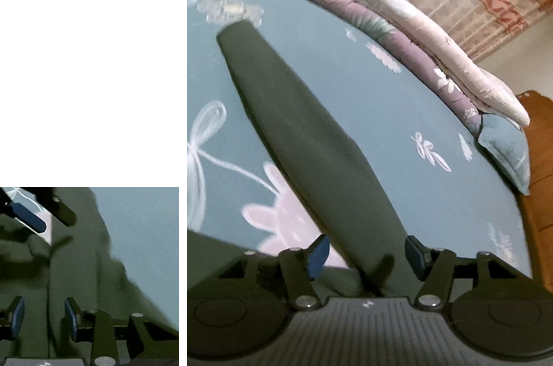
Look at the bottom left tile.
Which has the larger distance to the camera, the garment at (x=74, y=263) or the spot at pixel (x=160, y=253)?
The spot at pixel (x=160, y=253)

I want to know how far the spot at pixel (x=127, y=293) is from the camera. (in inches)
7.3 inches

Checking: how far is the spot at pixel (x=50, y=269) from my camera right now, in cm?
18.1 centimetres

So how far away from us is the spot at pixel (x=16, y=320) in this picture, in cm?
9.8 centimetres

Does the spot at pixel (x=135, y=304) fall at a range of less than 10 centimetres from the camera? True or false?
False

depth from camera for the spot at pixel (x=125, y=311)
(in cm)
17.4 centimetres

